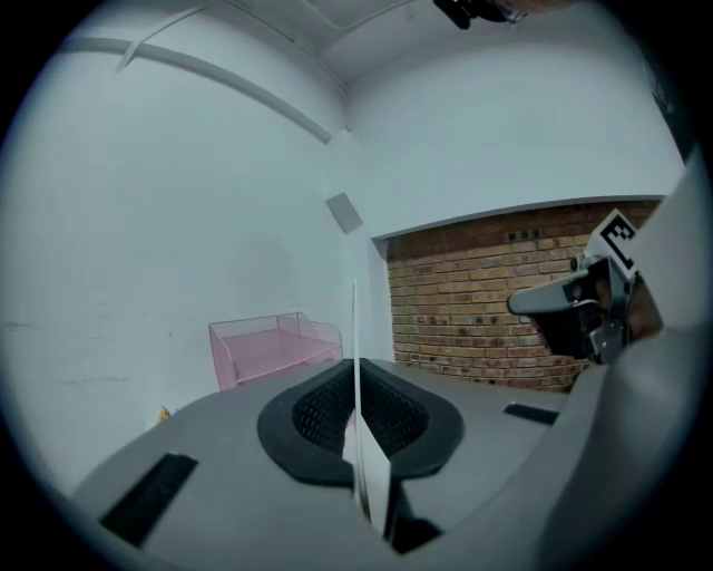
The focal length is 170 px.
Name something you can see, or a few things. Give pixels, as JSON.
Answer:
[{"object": "notebook", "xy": [355, 367]}]

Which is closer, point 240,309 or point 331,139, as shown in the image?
point 240,309

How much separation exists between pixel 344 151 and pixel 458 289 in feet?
3.320

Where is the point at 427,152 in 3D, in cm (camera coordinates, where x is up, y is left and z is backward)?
(69.3, -39.1, -72.1)

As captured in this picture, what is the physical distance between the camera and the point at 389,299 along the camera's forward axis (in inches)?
40.59

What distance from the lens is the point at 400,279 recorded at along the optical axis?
39.18 inches

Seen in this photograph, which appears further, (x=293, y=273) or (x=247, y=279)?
(x=293, y=273)

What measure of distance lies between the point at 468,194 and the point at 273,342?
1016 millimetres

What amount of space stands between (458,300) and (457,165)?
0.685 metres

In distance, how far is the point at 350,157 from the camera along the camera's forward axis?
2.799 feet

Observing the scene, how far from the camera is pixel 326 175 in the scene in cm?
90.4

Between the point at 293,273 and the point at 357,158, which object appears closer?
the point at 293,273

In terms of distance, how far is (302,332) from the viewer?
18.06 inches

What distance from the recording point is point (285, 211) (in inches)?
26.50

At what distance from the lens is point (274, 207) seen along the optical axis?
629 mm

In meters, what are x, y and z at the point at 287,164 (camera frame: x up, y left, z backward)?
(0.571, 0.319, -0.685)

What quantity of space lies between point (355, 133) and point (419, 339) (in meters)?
1.460

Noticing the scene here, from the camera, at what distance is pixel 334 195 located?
0.840m
